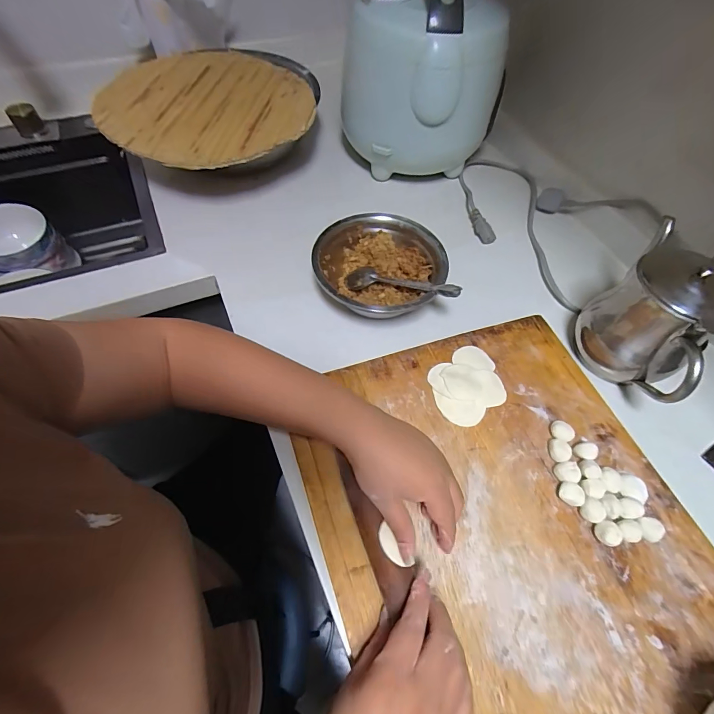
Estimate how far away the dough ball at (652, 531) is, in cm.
35.9
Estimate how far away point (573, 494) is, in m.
0.368
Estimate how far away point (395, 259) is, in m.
0.476
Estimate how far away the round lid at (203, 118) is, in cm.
60.0
